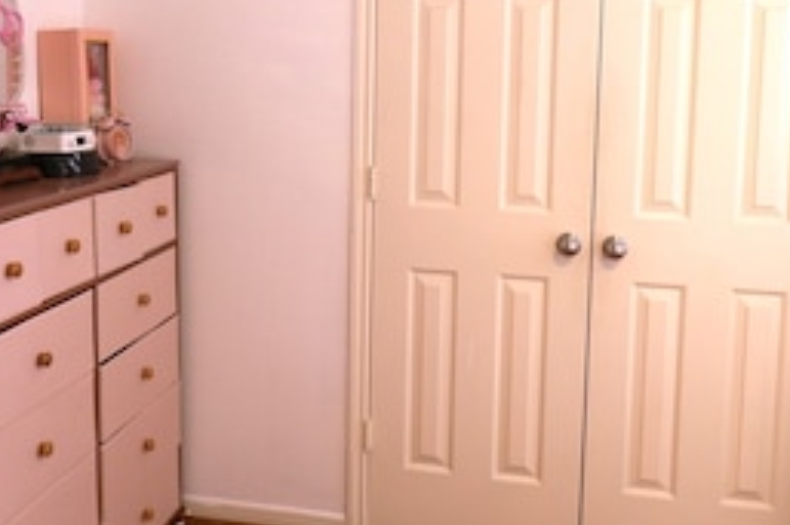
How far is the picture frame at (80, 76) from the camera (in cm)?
259.4
